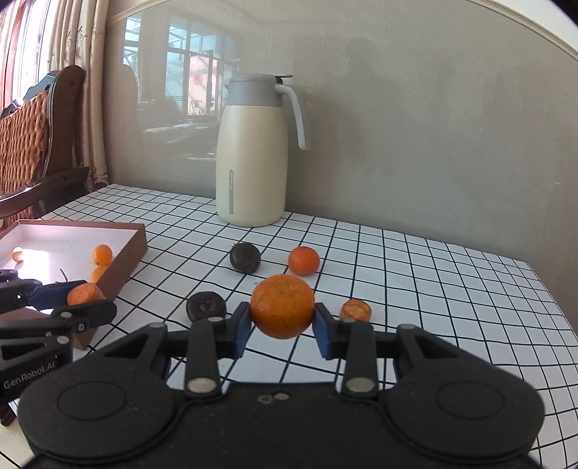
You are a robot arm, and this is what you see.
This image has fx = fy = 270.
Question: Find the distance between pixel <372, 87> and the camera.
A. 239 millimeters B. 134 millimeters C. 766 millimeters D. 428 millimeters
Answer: D

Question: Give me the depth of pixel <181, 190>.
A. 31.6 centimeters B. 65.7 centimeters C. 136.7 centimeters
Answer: B

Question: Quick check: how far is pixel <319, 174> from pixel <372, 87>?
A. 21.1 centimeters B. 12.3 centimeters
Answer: A

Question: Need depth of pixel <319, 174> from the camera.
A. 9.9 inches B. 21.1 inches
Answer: B

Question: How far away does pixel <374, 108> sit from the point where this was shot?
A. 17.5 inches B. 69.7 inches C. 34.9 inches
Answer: A

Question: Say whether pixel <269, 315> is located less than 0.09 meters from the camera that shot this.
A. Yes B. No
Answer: B

